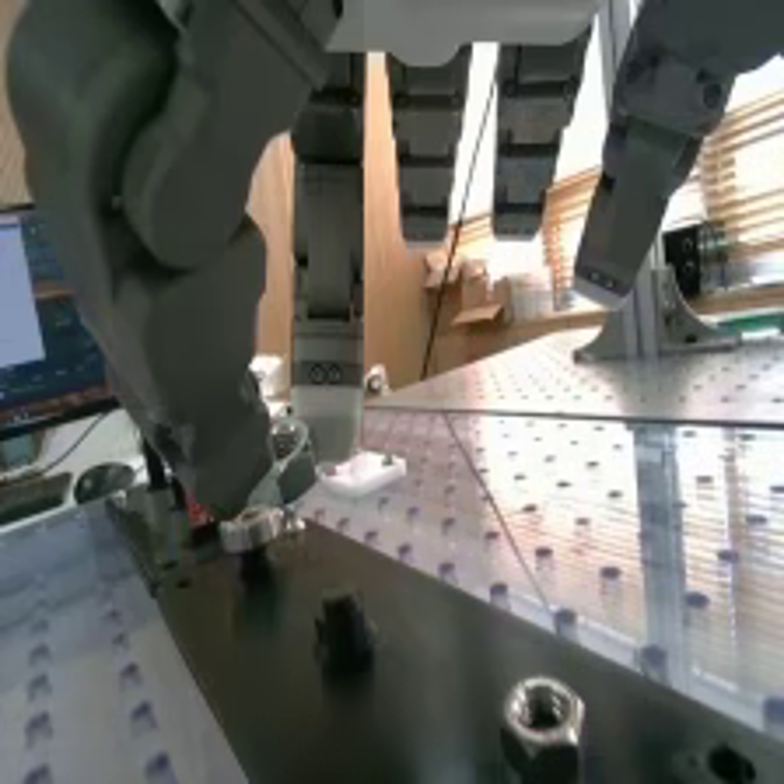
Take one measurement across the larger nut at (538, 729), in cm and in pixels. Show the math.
True size: about 1.2 cm
Opposite edges: (502, 729), (579, 729)
Size in pixels = 579 - 502 = 77 px
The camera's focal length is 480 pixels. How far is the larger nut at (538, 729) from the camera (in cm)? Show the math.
Depth = focal length * true size / size in pixels = 480 * 1.2 / 77 = 7.5 cm
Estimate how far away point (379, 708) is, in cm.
10.8
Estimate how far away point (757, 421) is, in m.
0.235
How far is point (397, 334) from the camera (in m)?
3.249
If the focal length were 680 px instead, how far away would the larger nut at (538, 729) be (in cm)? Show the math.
Depth = focal length * true size / size in pixels = 680 * 1.2 / 77 = 10.6 cm
